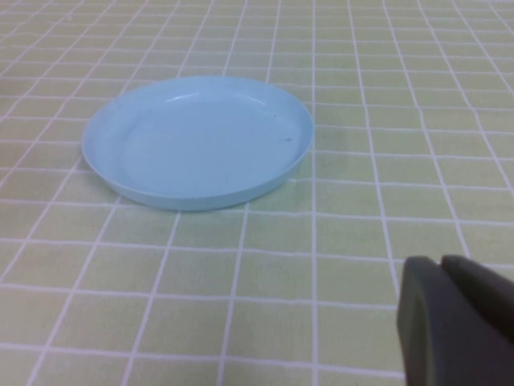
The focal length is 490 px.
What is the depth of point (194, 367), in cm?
26.3
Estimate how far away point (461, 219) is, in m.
0.352
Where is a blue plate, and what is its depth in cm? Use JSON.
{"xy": [197, 141], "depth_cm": 43.2}
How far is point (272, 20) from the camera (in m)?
0.670
